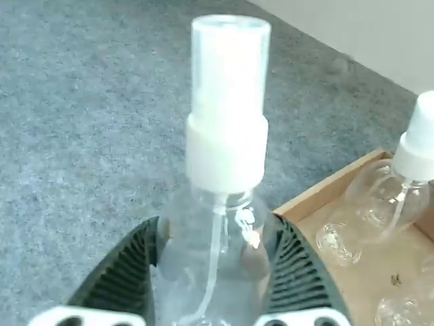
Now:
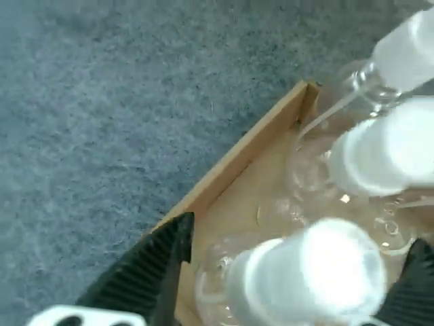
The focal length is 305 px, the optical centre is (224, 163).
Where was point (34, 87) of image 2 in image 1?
[176, 118]
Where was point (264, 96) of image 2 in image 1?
[340, 159]
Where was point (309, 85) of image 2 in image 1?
[385, 152]
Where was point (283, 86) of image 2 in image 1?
[356, 155]
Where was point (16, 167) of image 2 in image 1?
[154, 165]
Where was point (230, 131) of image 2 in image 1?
[313, 177]
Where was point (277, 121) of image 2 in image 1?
[357, 172]
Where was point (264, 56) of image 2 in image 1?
[342, 133]
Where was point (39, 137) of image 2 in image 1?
[174, 149]
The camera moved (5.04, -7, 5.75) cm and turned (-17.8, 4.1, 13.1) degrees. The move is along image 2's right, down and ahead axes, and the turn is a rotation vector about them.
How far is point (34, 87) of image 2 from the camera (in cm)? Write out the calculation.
Match in image 1: (176, 118)
Lens distortion: small
Corrected for the turn = (176, 118) rotated by (17.8, -4.1, -13.1) degrees = (126, 29)
Disparity in x = 126 - 34 = 92 px
Pixels from centre = 126 - 224 = -98 px
Depth = (focal length * move right - pixels from centre * move ahead) / disparity = (305 * 5.04 - (-98) * 5.75) / 92 = (1537.2 - (-563.5)) / 92 = 2100.7 / 92 = 22.8 cm
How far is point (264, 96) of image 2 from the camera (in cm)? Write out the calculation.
Match in image 1: (340, 159)
Lens distortion: small
Corrected for the turn = (340, 159) rotated by (17.8, -4.1, -13.1) degrees = (307, 37)
Disparity in y = 37 - 96 = -59 px
Pixels from centre = 37 - 163 = -126 px
Depth = (focal length * move down - pixels from centre * move ahead) / disparity = (305 * (-7) - (-126) * 5.75) / (-59) = (-2135 - (-724.5)) / (-59) = -1410.5 / (-59) = 23.9 cm
